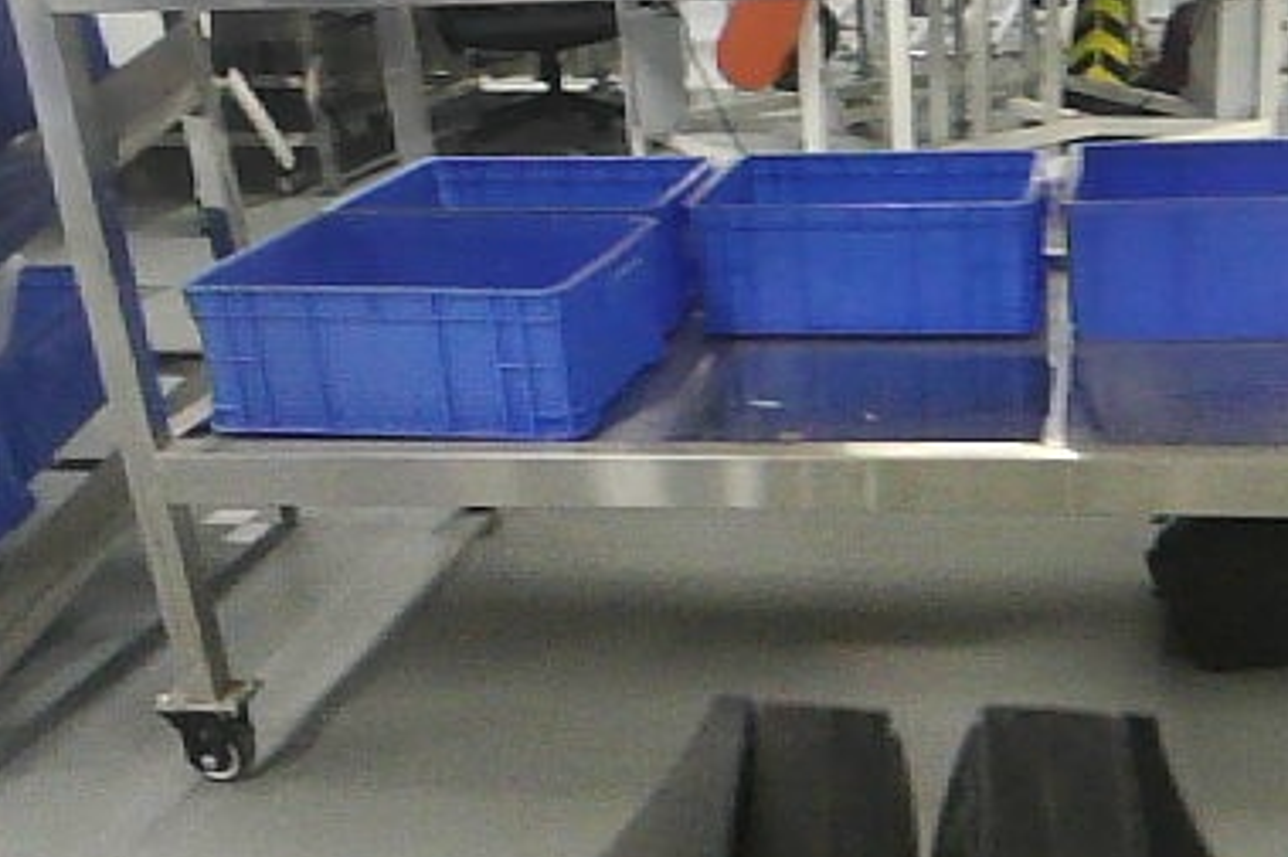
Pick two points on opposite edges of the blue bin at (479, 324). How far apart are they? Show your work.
Real size ~ 47.4 cm
Edges: (198, 324), (660, 324)
Size in pixels = 660 - 198 = 462 px
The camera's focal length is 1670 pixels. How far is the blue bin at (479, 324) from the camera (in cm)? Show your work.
Depth = focal length * real size / size in pixels = 1670 * 47.4 / 462 = 171.3 cm
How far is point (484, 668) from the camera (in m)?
1.989
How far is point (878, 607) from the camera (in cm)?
210.1
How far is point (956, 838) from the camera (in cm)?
9.9
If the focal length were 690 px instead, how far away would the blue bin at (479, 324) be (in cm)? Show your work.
Depth = focal length * real size / size in pixels = 690 * 47.4 / 462 = 70.8 cm
